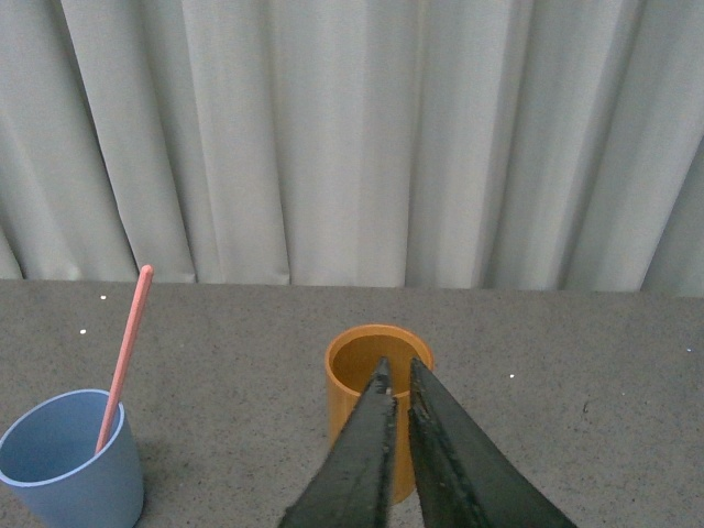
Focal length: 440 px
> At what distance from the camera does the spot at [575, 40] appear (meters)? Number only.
0.500
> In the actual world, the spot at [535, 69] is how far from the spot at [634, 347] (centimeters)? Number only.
36.1
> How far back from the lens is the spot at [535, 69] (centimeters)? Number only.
53.9
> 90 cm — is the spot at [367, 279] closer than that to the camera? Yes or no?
Yes
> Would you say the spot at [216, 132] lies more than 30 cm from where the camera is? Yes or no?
Yes
